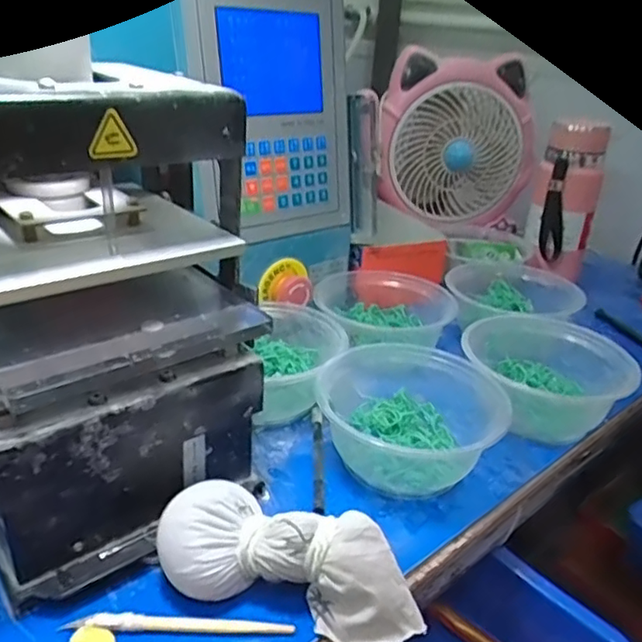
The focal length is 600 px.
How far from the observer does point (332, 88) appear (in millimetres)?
547

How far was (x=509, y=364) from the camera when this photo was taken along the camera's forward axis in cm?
52.6

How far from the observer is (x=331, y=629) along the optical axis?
31.9cm

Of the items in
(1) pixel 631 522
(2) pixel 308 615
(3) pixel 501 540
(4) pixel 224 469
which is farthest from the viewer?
(1) pixel 631 522

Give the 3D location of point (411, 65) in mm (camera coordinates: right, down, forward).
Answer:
(118, -333, 780)

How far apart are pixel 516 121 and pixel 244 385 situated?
606mm

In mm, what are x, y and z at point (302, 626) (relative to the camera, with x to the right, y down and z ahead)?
(-10, 164, 323)

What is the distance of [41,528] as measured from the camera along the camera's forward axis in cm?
31.4

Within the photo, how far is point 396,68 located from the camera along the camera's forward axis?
2.611 ft

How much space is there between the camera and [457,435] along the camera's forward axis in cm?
45.9

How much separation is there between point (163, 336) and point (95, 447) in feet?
0.234

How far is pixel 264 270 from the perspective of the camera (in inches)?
21.82

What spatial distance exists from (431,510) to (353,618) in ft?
0.361

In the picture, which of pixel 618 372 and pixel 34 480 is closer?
pixel 34 480

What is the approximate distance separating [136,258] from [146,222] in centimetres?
5.5

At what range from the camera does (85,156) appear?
0.259 m

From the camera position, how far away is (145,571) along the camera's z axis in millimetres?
348

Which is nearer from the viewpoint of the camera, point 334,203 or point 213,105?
point 213,105

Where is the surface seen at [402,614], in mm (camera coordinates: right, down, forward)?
(44, 160, 325)

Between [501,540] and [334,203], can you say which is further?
[334,203]

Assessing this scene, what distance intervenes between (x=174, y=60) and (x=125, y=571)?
1.127ft

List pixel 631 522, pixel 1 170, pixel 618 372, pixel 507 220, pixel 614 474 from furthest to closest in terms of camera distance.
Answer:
1. pixel 507 220
2. pixel 614 474
3. pixel 631 522
4. pixel 618 372
5. pixel 1 170

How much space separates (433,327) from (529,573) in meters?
0.219
